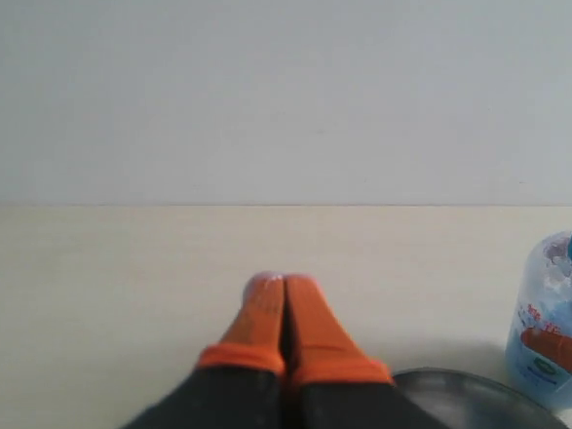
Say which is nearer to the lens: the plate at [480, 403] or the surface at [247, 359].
the surface at [247, 359]
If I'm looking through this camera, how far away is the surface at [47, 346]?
0.50 metres
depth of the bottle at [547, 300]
0.39 metres
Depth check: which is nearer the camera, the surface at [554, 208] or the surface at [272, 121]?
the surface at [272, 121]
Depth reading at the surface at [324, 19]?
0.55 metres
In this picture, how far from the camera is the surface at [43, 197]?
0.67 metres
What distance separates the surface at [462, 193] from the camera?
0.74 metres
